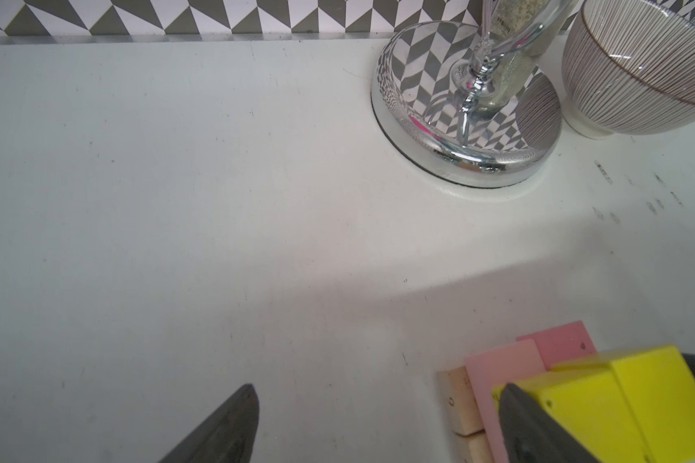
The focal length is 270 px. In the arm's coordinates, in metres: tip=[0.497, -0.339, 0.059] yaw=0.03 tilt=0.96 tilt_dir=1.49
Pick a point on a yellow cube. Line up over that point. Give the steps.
Yellow cube: pixel (673, 415)
Going straight down, the gripper lands at: (360, 401)
Offset right in the picture ≈ 0.097 m
Offset up in the picture ≈ -0.005 m
Picture right, in the arm's axes = (cos(yaw), sin(yaw)) = (cos(0.03), sin(0.03)) = (1.000, 0.030)
Picture up, in the arm's axes = (-sin(yaw), cos(yaw)) = (-0.030, 1.000)
Move = offset right × picture right + offset up × picture up = 0.097 × (1.000, 0.030) + (-0.005) × (-0.030, 1.000) = (0.097, -0.002) m
Goal = tip + move = (0.497, -0.339) + (0.097, -0.002) = (0.594, -0.341) m
Length of the move = √(0.097² + (-0.002)²) = 0.097 m
Lined up to begin with (within 0.02 m)? 0.097 ≥ 0.02, so no
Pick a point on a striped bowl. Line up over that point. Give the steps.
Striped bowl: pixel (660, 63)
Going straight down, the gripper lands at: (360, 401)
Offset right in the picture ≈ 0.246 m
Offset up in the picture ≈ 0.236 m
Picture right, in the arm's axes = (cos(yaw), sin(yaw)) = (cos(0.03), sin(0.03)) = (1.000, 0.030)
Picture up, in the arm's axes = (-sin(yaw), cos(yaw)) = (-0.030, 1.000)
Move = offset right × picture right + offset up × picture up = 0.246 × (1.000, 0.030) + 0.236 × (-0.030, 1.000) = (0.239, 0.243) m
Goal = tip + move = (0.497, -0.339) + (0.239, 0.243) = (0.736, -0.096) m
Length of the move = √(0.239² + 0.243²) = 0.341 m
Lined up to begin with (within 0.02 m)? 0.341 ≥ 0.02, so no
